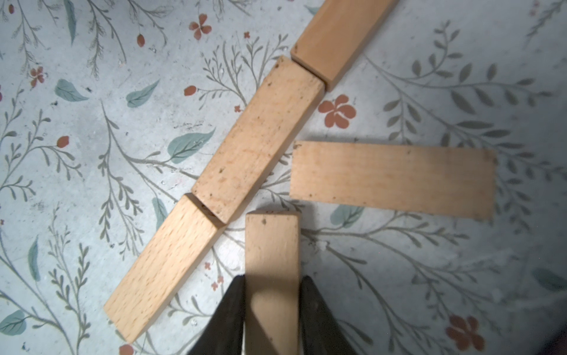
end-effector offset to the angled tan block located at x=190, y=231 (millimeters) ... 42 to the left; 21 up; 12 forward
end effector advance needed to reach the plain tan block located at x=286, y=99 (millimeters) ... 32
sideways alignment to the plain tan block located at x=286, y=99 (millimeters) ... 5 to the right
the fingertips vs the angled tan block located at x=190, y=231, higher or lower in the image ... lower
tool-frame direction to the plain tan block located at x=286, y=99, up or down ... up
